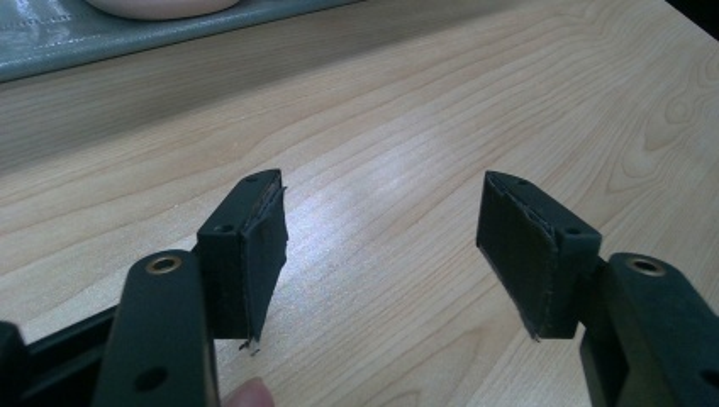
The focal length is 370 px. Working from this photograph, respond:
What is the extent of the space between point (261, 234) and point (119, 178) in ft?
0.32

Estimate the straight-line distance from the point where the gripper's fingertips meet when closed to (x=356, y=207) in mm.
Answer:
63

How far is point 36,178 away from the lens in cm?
13.7

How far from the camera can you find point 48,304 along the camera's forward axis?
11.9 centimetres

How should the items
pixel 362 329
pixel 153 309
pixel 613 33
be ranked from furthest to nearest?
pixel 613 33 → pixel 362 329 → pixel 153 309

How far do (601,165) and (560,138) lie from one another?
0.03 metres

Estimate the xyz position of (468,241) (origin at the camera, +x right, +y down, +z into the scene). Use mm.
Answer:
(53, 18, 179)

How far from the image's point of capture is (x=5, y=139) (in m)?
0.14

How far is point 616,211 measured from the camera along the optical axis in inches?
8.75

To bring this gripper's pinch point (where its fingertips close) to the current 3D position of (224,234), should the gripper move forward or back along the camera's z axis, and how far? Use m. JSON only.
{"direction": "back", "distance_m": 0.034}

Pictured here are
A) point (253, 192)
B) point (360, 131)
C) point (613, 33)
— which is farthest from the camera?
point (613, 33)

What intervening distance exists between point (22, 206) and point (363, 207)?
129 mm

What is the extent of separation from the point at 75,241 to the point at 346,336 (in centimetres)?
10.4

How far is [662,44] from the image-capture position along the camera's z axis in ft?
1.21

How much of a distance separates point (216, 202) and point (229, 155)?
25mm

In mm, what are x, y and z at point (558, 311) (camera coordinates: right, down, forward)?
(42, 23, 78)

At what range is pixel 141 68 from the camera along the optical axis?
0.17 metres

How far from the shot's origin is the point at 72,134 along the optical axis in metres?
0.15

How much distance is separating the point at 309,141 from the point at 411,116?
0.213ft

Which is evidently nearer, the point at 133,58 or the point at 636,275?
the point at 636,275

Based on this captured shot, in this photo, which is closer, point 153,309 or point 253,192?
point 153,309

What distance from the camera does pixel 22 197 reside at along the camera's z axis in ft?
0.43

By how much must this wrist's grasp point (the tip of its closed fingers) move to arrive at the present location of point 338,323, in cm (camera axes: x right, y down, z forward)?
(-1.3, 5.1, 3.5)

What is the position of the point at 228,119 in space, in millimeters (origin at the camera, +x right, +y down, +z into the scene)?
(-62, -40, 174)

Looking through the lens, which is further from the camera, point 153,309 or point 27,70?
point 27,70

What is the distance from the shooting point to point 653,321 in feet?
0.19

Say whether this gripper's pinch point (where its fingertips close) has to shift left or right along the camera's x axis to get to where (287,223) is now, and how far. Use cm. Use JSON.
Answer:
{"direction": "left", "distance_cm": 3.5}
